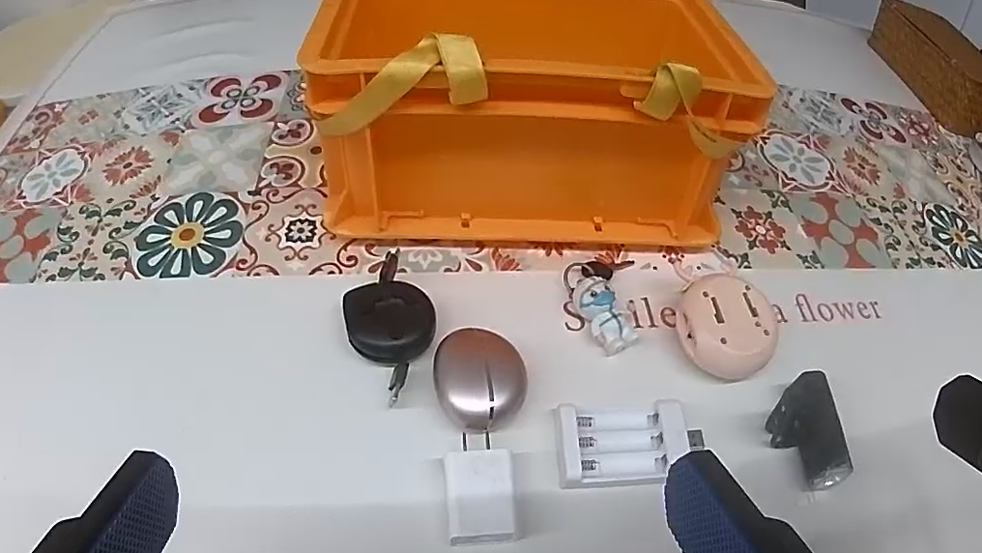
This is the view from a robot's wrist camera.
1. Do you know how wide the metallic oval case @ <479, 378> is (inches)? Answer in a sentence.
I'd estimate 2 inches.
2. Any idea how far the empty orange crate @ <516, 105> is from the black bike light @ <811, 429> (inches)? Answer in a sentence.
They're about 10 inches apart.
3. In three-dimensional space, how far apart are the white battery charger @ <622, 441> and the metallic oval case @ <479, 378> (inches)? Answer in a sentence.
It comes to 4 inches.
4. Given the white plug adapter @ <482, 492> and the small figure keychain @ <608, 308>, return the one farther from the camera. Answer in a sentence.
I think the small figure keychain.
